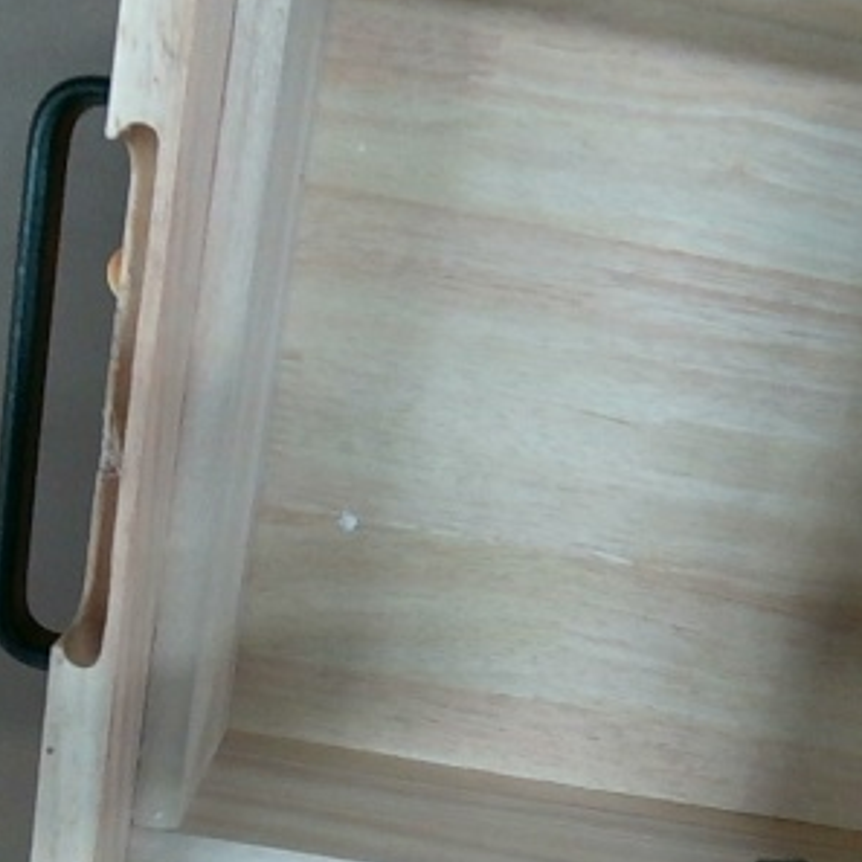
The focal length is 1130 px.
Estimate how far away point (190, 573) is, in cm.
32.0
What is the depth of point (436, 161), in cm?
35.1
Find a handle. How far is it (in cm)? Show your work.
Position in the image: (27, 381)
Endpoints: (15, 661), (71, 80)
Apparent size = √((71 - 15)² + (661 - 80)²) = 584 px
Physical size ≈ 16.5 cm
Distance from the camera = focal length · physical size / apparent size = 1130 · 16.5 / 584 = 31.9 cm
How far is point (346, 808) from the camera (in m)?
0.36
